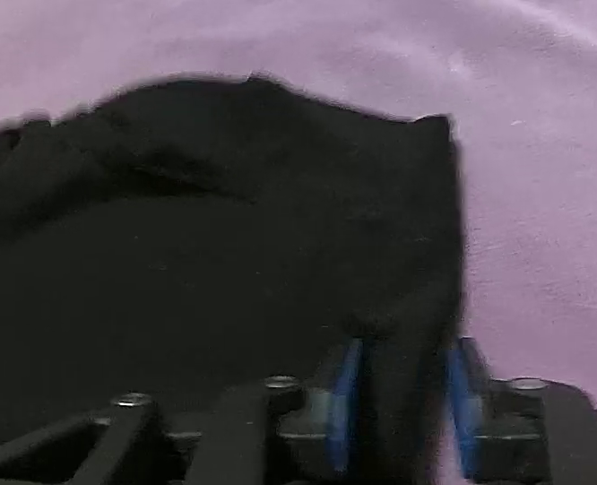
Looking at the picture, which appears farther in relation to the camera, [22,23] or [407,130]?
[22,23]

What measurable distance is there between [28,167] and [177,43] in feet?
0.36

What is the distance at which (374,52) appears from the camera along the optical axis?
262 mm

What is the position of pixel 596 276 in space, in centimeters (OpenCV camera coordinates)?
(7.9, 1.0, 16.6)

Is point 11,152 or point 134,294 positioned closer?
point 134,294

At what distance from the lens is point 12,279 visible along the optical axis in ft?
0.78

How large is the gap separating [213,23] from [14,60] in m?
0.17

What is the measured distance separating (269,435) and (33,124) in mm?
263

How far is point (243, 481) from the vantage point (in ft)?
0.24

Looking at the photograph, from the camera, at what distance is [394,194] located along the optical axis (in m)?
0.20

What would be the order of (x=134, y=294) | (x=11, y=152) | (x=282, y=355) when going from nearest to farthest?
(x=282, y=355)
(x=134, y=294)
(x=11, y=152)

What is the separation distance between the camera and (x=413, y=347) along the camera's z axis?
151 millimetres

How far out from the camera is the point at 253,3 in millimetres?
329

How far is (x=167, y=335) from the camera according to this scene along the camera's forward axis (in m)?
0.19

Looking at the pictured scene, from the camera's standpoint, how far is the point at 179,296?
20.2 centimetres

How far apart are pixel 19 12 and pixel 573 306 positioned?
1.561 feet

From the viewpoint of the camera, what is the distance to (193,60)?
310mm

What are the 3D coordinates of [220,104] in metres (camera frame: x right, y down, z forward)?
(-0.029, -0.049, 0.236)

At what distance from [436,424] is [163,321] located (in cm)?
9.2

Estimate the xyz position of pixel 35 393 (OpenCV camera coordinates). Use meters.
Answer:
(-0.084, 0.048, 0.196)

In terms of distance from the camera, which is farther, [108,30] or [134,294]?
[108,30]

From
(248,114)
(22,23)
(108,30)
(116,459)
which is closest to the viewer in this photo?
(116,459)

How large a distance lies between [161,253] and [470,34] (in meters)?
0.14
